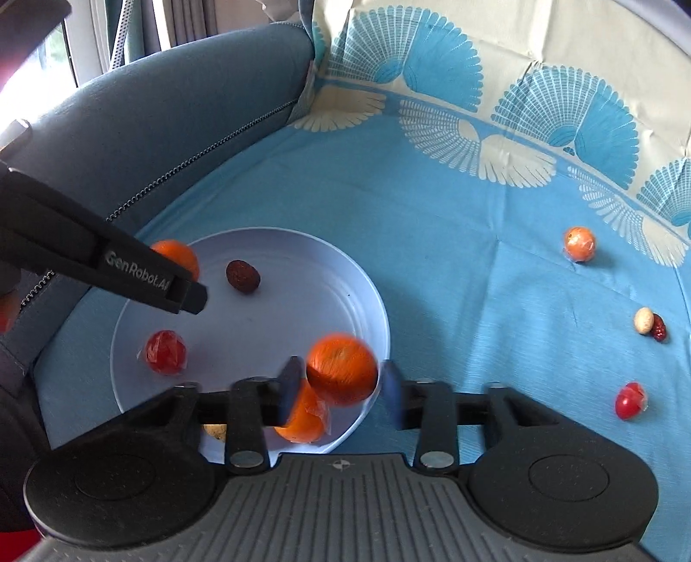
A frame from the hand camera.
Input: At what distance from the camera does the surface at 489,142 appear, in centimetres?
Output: That's 43.8cm.
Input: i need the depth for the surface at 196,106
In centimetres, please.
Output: I'd say 31.0cm.
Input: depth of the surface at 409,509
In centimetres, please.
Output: Maybe 4.4cm.
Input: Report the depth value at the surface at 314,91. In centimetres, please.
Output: Approximately 48.8cm.
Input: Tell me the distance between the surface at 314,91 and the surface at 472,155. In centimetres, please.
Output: My estimate is 29.1cm.
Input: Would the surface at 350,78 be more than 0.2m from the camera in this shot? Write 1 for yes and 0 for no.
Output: 1
